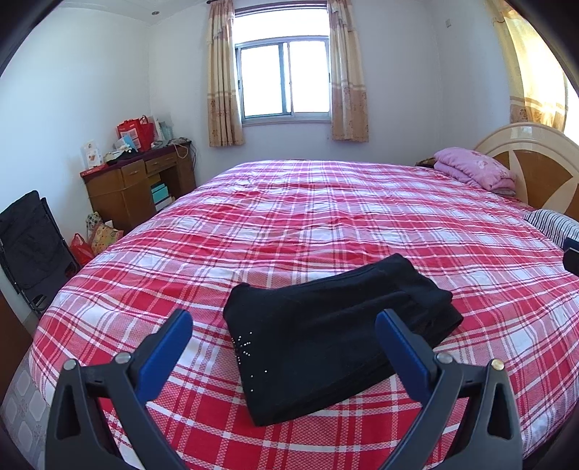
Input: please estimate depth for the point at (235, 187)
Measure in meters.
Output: 0.74
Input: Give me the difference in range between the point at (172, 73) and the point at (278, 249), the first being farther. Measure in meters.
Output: 1.37
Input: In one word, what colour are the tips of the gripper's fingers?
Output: Blue
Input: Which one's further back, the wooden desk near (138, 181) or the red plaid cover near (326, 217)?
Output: wooden desk
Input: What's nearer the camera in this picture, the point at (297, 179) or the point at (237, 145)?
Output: point at (297, 179)
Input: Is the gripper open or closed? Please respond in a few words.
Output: The gripper is open.
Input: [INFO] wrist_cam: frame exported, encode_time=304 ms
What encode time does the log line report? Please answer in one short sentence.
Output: The reported encode time is 304 ms.
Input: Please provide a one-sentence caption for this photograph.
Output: A dark garment lies on a bed in a room with a curtained window.
